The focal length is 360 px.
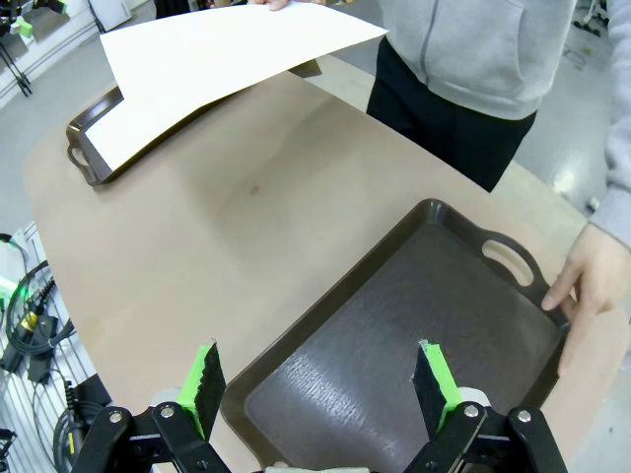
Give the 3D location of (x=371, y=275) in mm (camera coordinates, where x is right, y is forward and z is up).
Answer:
(78, 448, -34)

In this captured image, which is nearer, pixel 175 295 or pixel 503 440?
pixel 503 440

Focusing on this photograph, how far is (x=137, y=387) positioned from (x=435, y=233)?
465mm

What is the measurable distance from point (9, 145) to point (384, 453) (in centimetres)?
350.3

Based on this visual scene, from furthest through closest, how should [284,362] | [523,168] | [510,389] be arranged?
[523,168] > [284,362] > [510,389]

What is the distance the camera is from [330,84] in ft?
5.792

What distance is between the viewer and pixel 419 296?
1.382 ft

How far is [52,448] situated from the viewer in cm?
48.0

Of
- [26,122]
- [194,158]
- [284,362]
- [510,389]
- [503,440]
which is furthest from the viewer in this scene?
[26,122]

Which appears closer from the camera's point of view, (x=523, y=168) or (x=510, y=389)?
(x=510, y=389)

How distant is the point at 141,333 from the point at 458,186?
51.1 cm

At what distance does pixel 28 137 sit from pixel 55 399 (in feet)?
8.883

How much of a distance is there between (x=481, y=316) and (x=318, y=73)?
1715 millimetres

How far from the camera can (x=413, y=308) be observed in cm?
41.5

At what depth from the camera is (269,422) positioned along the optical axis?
39.3 centimetres

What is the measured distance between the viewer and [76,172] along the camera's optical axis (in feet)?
2.182

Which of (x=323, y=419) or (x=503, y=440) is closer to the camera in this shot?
(x=503, y=440)

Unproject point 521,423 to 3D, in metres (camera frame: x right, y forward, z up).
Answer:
(0.058, 0.078, -0.048)

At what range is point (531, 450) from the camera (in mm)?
67

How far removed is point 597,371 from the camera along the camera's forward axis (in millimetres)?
314

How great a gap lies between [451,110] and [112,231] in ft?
2.111

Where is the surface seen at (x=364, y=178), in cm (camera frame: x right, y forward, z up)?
(8.2, 52.1, 10.3)

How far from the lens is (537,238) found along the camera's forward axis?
1.358 feet
